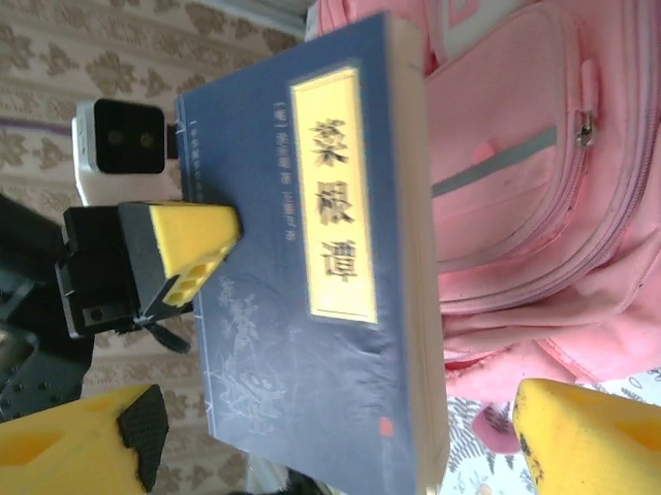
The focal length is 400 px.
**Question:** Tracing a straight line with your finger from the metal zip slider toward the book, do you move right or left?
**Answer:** left

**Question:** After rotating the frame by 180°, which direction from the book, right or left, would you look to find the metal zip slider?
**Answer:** left

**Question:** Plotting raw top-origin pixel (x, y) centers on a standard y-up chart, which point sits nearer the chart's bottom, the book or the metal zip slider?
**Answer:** the metal zip slider

